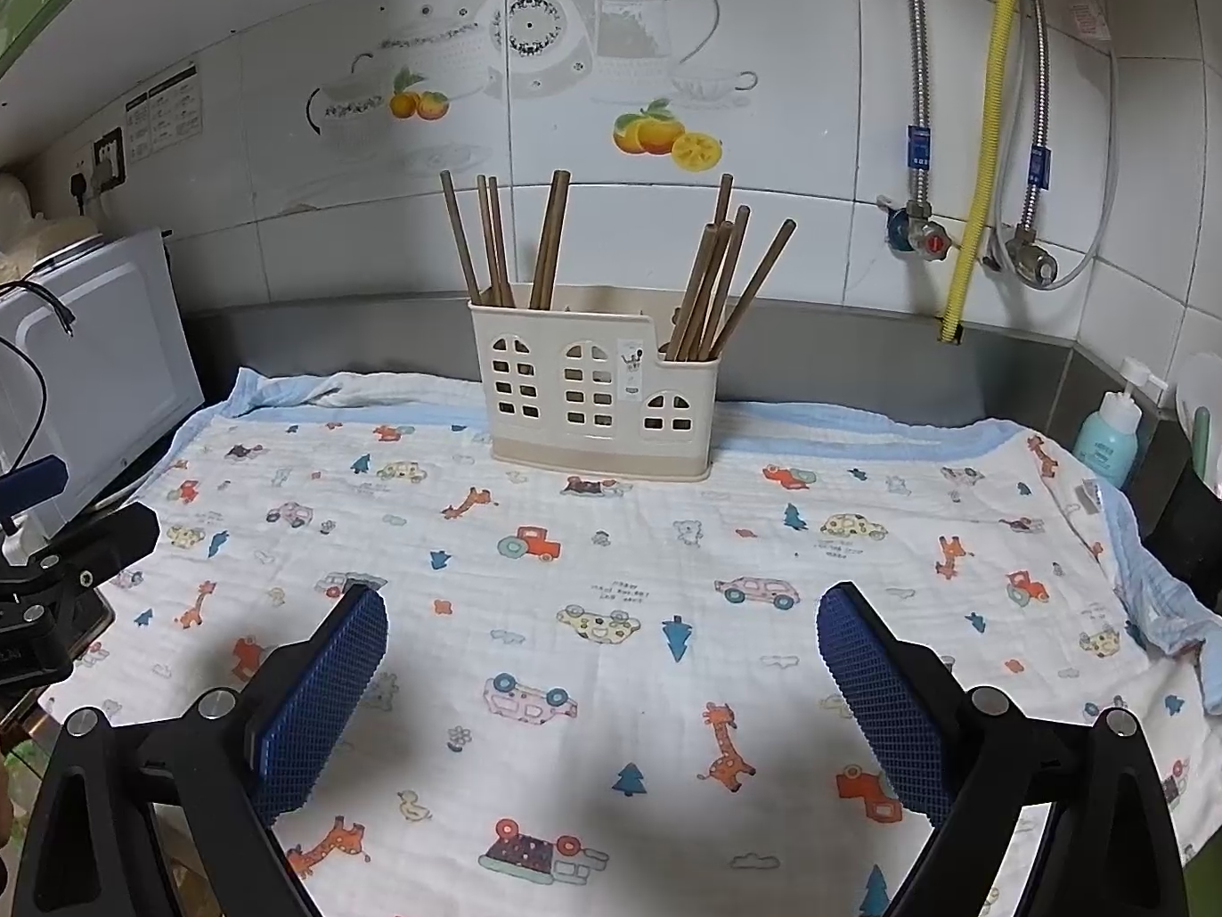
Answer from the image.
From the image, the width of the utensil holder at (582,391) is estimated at nineteen centimetres.
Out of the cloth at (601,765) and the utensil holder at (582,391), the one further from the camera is the utensil holder.
